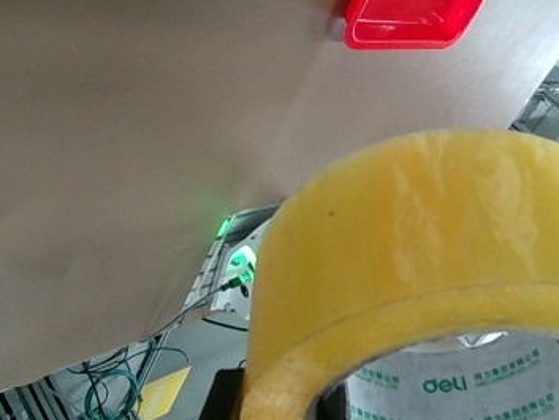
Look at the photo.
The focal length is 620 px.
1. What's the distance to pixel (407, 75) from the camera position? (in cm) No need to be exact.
95 cm.
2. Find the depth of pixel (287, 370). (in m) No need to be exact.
0.12 m.
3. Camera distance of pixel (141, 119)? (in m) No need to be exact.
0.67 m.
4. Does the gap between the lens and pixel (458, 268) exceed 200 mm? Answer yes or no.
No.
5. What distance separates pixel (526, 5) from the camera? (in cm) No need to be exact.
104 cm.
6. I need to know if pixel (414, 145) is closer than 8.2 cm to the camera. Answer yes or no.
No.
